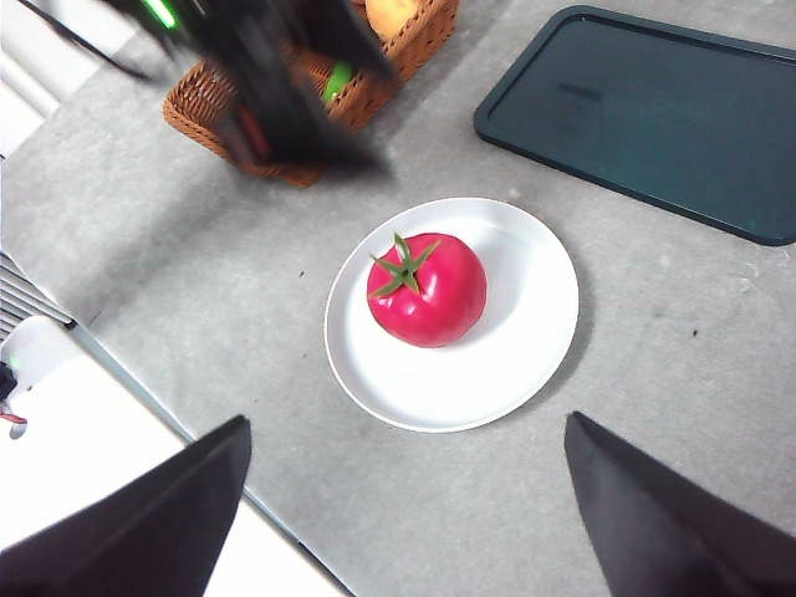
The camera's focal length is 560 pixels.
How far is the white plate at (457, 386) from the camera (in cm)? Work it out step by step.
Real size ≈ 18.3 cm
Opposite edges: (334, 373), (568, 256)
Size in pixels = √((568 − 334)² + (373 − 256)²) = 262 px
Depth = focal length × real size / size in pixels = 560 × 18.3 / 262 = 39.1 cm
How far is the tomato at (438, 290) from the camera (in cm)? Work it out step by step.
Real size ≈ 7.8 cm
Opposite edges: (367, 290), (485, 290)
Size in pixels = 485 − 367 = 118 px
Depth = focal length × real size / size in pixels = 560 × 7.8 / 118 = 37.0 cm
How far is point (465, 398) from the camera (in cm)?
37.6
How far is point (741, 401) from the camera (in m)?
0.329
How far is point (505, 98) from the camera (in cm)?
48.8
